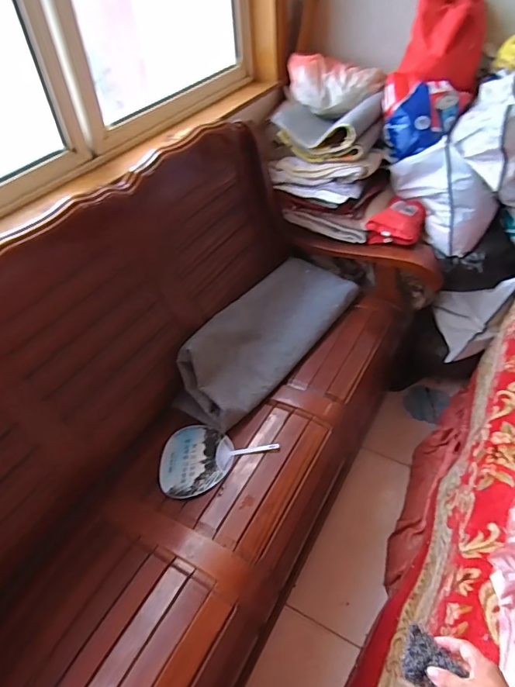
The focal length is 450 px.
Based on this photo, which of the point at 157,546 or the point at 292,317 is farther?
the point at 292,317

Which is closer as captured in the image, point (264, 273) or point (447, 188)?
point (447, 188)

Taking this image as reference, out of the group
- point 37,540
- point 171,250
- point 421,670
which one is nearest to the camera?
point 421,670

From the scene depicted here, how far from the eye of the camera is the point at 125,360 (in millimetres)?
1118

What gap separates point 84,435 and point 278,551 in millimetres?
519

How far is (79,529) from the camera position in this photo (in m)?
1.039

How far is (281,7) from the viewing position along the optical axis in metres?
1.405

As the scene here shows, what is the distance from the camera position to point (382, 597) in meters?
1.177

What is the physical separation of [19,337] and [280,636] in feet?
3.076

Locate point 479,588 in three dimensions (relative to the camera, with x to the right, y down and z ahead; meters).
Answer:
(0.401, 0.443, 0.805)

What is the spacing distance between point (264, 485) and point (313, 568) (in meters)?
0.321

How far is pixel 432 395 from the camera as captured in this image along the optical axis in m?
1.622

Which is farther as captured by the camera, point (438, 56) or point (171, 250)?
point (438, 56)

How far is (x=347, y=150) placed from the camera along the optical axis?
4.590 ft

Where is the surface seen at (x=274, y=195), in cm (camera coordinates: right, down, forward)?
(5.6, -49.6, 149.8)

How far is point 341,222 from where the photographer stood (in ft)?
4.769

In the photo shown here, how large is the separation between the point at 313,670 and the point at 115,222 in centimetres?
116.3

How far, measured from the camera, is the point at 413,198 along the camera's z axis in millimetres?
1429

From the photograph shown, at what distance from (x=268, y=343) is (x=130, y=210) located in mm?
549

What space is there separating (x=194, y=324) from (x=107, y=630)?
0.761 m

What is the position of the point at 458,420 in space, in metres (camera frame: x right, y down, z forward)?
(0.675, 0.259, 1.494)

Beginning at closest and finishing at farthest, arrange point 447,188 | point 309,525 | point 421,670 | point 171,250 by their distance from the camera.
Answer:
point 421,670 → point 309,525 → point 171,250 → point 447,188

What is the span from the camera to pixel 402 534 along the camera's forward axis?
129.0 cm
